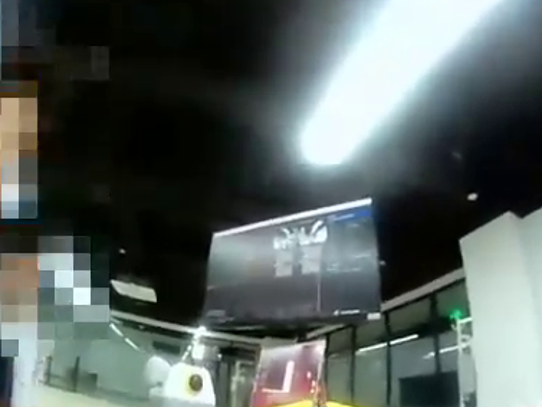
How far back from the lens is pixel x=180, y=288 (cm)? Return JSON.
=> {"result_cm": 449.4}
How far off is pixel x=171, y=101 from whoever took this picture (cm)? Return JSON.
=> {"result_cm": 214.4}
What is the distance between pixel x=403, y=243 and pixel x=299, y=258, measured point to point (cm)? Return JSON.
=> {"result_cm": 249.1}
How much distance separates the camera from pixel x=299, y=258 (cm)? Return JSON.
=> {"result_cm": 87.3}
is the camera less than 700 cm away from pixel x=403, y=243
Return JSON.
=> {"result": true}
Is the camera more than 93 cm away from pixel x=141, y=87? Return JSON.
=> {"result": true}
